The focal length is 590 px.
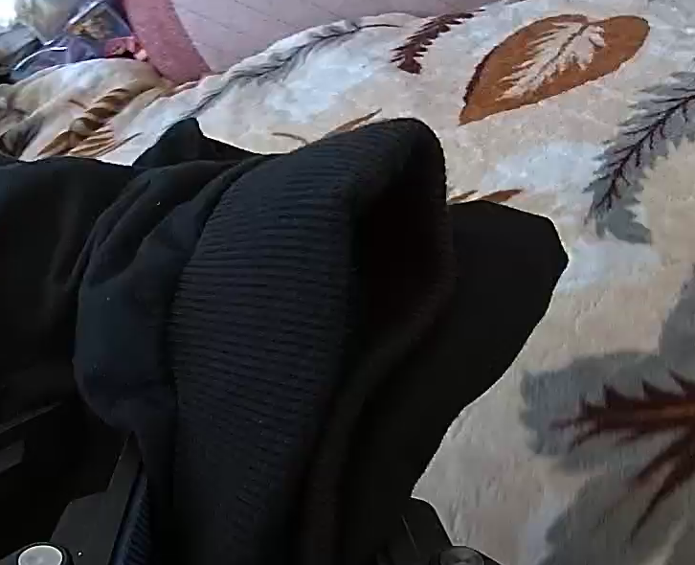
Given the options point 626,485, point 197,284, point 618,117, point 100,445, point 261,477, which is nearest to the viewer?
point 261,477

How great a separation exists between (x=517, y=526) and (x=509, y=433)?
3.8cm

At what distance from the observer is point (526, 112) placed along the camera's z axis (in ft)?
1.126

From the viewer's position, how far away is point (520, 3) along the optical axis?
465mm

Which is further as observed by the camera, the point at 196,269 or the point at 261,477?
the point at 196,269

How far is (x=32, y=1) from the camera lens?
1.965ft

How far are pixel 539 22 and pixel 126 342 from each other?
42.3 centimetres

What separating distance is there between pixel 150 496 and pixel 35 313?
7.0 cm

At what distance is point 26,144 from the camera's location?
619mm

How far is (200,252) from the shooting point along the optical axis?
0.109 metres

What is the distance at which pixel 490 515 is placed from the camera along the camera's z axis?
201 mm

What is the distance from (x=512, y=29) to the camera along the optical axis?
0.424 metres

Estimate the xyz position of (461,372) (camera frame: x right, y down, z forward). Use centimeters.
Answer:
(1.9, 1.5, 9.6)

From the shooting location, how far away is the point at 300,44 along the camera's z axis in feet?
1.749

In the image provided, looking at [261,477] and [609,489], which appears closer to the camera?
[261,477]

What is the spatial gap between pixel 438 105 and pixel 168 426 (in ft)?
1.062

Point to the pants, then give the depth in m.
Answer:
[281, 325], 0.092 m

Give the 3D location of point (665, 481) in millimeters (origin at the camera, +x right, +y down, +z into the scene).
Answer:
(118, 69, 182)
